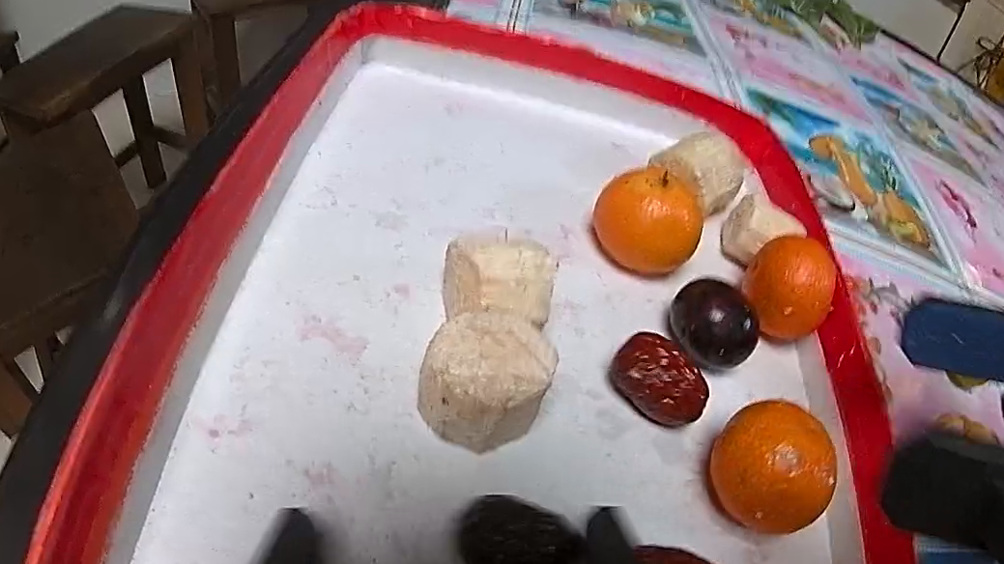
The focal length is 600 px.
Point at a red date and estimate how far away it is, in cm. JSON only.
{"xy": [652, 372], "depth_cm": 15.3}
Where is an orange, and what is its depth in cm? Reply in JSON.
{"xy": [770, 459], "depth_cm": 13.0}
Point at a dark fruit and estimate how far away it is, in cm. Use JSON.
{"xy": [711, 320], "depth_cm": 16.4}
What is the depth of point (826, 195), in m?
0.268
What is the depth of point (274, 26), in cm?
113.8
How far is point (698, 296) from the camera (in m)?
0.168
